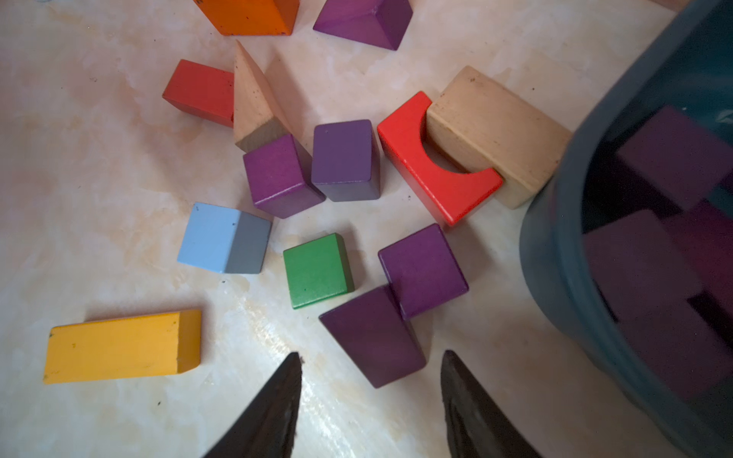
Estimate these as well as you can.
Let me know whether the long purple brick at (365, 325) exceeds 1cm in width. (yes/no)
yes
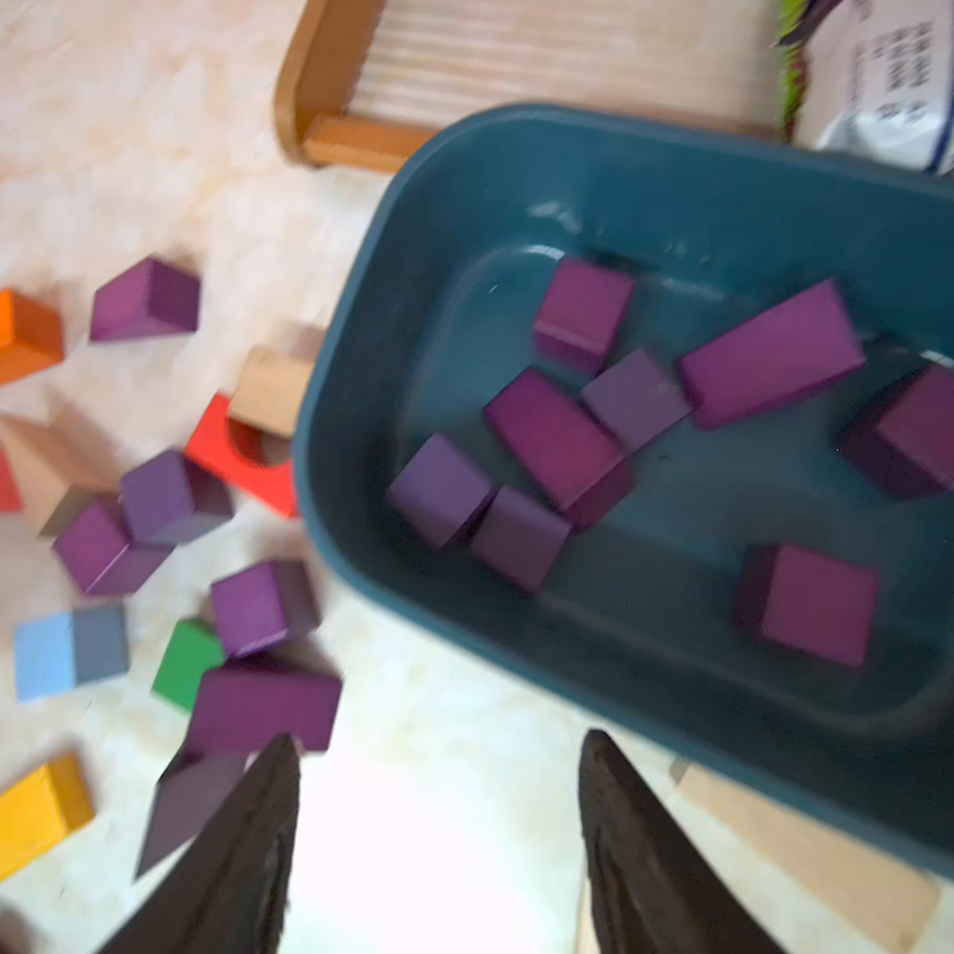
Let me know whether the purple brick at (564, 448) exceeds 1cm in width. (yes/no)
yes
